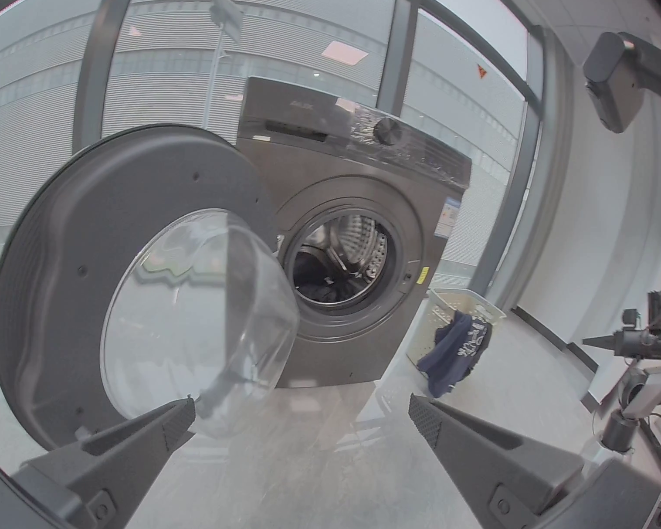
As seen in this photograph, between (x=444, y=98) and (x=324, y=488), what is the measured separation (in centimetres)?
200.4

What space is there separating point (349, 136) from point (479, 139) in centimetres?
166.5

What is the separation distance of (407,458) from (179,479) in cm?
65.6

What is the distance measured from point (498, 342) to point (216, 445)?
181.9 cm

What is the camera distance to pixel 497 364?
1.14m

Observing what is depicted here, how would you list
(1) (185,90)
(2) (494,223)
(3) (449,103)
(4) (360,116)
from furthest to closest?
(2) (494,223)
(3) (449,103)
(1) (185,90)
(4) (360,116)

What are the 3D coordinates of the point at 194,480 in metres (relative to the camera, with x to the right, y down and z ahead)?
(-0.311, 0.518, 0.333)

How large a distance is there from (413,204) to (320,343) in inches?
17.81

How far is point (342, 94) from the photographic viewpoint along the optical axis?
1.04 m

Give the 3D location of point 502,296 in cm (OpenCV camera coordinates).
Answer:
(161.4, 25.4, 185.1)

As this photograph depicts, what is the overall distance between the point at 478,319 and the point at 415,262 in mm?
399

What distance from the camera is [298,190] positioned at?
44.9 centimetres

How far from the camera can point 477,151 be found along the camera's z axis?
150.4 centimetres

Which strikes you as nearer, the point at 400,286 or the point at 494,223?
the point at 400,286

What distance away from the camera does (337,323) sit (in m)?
0.63

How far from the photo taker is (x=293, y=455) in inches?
19.10

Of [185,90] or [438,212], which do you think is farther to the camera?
[185,90]

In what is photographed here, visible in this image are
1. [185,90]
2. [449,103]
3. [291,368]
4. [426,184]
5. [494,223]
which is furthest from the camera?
[494,223]

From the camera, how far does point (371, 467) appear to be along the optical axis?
500 millimetres

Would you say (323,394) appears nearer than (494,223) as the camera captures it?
Yes

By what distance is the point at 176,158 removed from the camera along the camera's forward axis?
0.16 metres

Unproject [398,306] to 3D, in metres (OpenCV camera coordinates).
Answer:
(0.209, 0.126, 0.674)

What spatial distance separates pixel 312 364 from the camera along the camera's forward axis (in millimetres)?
666
